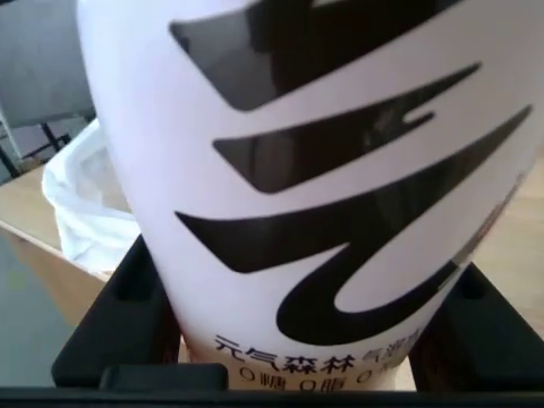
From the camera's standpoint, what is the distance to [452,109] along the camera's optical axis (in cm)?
4.4

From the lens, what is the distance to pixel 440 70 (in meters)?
0.042

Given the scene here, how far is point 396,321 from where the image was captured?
2.72 inches

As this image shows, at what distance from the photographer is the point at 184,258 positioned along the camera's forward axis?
6.3 centimetres

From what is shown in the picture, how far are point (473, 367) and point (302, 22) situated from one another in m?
0.066

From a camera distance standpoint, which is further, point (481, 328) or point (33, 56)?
point (33, 56)

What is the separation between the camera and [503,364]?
0.226ft

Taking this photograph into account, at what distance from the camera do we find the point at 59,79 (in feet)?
3.003

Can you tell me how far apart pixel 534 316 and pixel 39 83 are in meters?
1.110

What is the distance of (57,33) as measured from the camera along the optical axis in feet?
2.837

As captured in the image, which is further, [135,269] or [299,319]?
[135,269]

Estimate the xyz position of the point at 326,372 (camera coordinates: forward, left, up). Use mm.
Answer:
(76, -11, -35)

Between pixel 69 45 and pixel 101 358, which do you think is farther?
pixel 69 45

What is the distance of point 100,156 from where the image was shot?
59.6cm

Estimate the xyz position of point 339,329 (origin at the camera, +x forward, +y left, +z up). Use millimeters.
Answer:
(67, -12, -23)

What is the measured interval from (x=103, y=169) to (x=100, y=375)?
60.9 centimetres

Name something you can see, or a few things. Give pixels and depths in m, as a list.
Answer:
- bottle (339, 170): 0.048 m

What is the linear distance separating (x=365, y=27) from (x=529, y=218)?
41.7 centimetres
